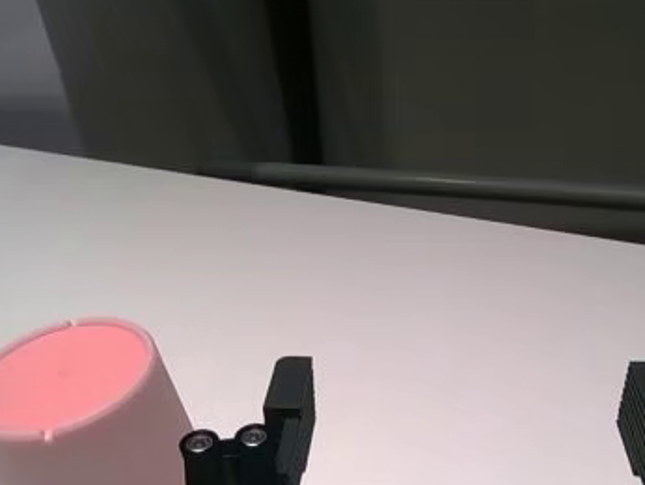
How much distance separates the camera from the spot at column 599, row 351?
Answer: about 314 millimeters
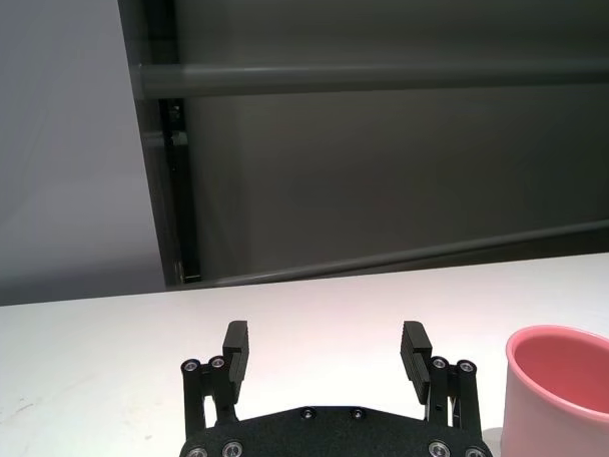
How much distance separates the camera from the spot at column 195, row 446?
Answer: about 102 millimeters
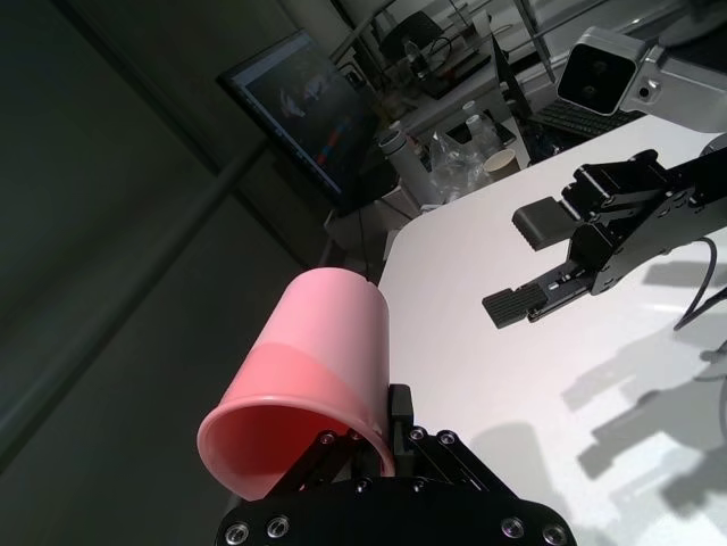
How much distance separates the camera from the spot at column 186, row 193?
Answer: about 1224 millimeters
